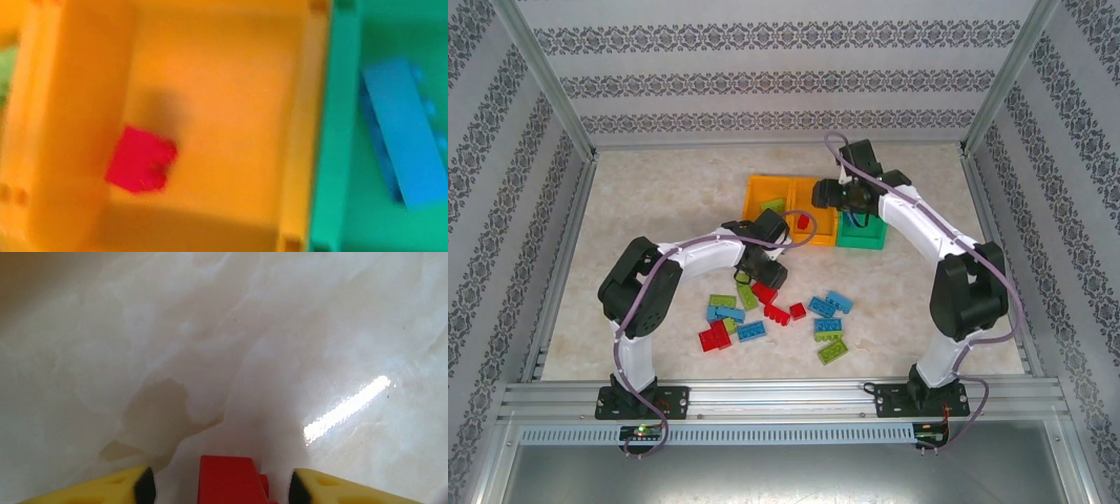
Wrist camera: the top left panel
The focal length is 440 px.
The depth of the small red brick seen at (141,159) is 0.22 meters.
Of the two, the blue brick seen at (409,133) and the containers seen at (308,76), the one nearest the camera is the containers.
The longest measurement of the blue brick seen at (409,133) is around 0.06 meters.
